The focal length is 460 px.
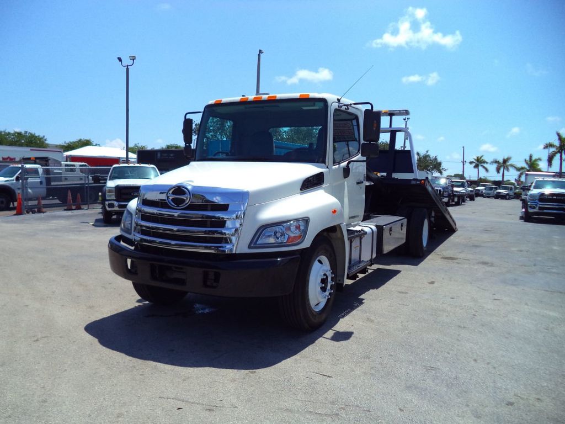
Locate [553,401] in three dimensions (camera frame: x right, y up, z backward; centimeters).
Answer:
(206, -144, -350)

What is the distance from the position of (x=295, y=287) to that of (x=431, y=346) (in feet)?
4.83

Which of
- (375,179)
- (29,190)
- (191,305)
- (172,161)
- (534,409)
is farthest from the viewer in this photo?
(172,161)

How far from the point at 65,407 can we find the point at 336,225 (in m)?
3.13

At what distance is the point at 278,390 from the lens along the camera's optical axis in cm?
358

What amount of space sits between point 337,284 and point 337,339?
845 millimetres

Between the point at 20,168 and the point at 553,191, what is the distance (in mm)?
22036

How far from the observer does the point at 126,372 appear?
3832 mm

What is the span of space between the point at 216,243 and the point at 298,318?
3.74ft

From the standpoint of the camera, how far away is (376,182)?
9.39 m

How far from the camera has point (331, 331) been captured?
16.2 ft

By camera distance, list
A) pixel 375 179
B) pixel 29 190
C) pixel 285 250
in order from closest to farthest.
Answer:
pixel 285 250
pixel 375 179
pixel 29 190

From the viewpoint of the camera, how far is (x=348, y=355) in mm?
4301

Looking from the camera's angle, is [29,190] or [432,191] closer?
[432,191]

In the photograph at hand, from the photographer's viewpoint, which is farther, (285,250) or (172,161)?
(172,161)

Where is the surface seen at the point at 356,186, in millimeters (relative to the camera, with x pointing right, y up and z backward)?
(1007, 348, -6246)

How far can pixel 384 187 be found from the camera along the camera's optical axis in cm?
958

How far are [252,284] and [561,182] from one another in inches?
801

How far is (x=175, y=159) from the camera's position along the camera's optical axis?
84.1ft

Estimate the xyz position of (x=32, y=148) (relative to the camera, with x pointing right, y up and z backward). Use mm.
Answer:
(-18658, 4763, -34406)

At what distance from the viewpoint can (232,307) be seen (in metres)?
5.75

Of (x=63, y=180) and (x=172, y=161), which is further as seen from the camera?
(x=172, y=161)

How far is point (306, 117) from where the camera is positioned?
5.52 m
